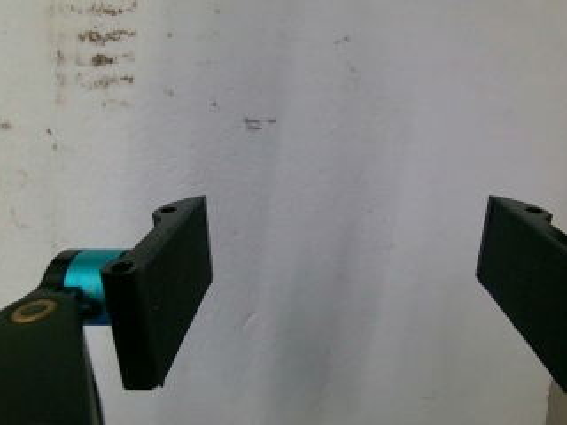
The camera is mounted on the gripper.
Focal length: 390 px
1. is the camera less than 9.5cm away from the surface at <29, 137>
nope
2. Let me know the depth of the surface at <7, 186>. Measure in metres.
0.206m
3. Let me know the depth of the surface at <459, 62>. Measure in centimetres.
17.9cm
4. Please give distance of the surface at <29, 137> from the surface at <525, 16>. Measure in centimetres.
25.1cm
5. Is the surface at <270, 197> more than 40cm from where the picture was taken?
nope
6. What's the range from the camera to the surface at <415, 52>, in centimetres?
18.0cm
